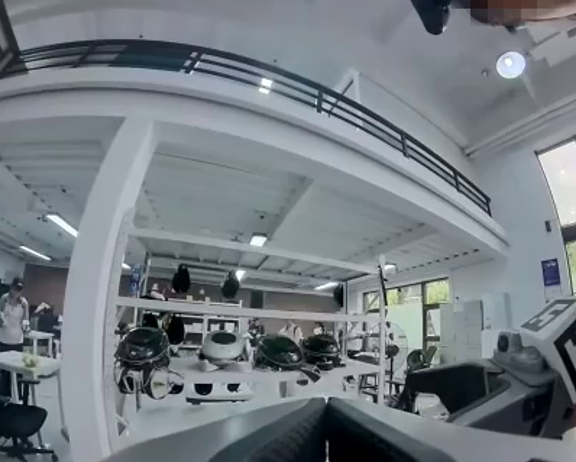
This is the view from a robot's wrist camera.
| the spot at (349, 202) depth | 2.71m |
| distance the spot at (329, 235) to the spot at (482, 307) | 3.14m |
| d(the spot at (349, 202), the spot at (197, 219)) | 2.29m |
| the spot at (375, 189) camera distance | 2.00m |
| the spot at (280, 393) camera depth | 1.89m |
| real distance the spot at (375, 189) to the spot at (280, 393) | 2.30m |
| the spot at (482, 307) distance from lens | 2.84m |
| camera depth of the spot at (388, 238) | 3.50m |
